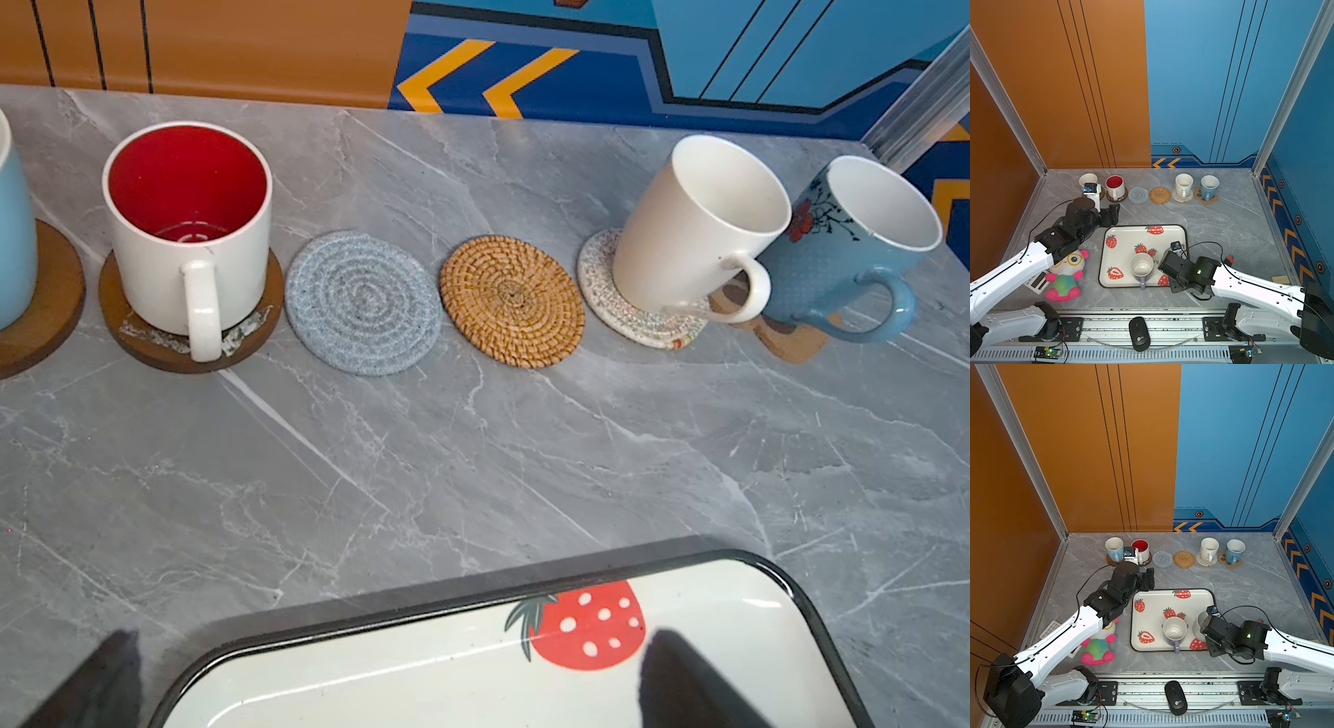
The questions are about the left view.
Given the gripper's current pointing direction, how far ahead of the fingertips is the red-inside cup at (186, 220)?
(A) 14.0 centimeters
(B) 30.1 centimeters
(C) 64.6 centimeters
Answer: (B)
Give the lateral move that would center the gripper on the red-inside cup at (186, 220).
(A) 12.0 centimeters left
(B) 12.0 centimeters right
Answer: (A)
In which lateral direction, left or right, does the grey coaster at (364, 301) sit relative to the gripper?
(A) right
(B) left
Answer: (B)
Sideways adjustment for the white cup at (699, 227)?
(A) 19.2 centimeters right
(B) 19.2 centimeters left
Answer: (A)
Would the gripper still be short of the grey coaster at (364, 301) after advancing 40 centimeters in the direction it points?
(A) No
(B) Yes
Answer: (A)
